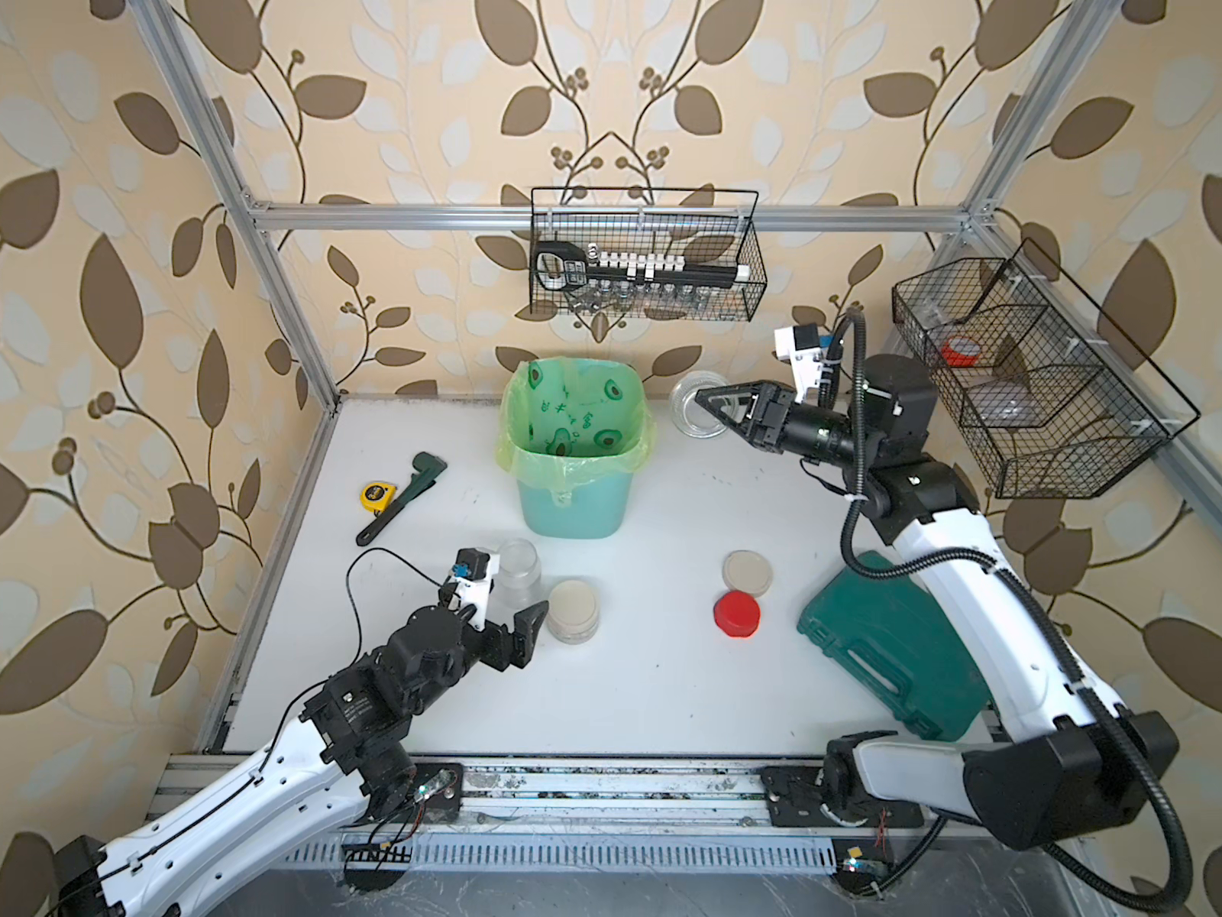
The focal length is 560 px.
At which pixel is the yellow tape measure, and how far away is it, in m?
(376, 496), 1.035 m
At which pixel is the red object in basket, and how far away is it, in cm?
(962, 351), 81.7 cm
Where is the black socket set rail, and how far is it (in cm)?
(560, 265), 85.4 cm
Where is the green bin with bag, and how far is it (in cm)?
(575, 432), 104.3 cm
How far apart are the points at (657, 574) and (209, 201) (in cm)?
93.7
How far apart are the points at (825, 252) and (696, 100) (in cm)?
36.4
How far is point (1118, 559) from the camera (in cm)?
69.8
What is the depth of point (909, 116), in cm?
82.3
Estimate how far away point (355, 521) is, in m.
1.035
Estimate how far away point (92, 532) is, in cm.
65.5
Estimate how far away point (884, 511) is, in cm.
52.2
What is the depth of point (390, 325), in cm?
111.4
